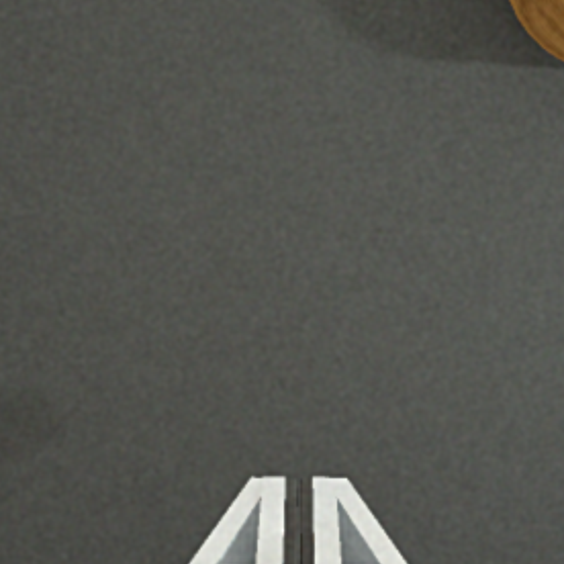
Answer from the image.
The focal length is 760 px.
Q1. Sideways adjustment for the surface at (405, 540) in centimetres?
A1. 2.0 cm right

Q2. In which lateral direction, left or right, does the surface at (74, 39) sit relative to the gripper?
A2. Left

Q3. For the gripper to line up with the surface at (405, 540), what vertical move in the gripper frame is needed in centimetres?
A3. 3.3 cm down

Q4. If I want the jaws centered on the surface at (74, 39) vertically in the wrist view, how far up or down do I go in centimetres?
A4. 6.0 cm up

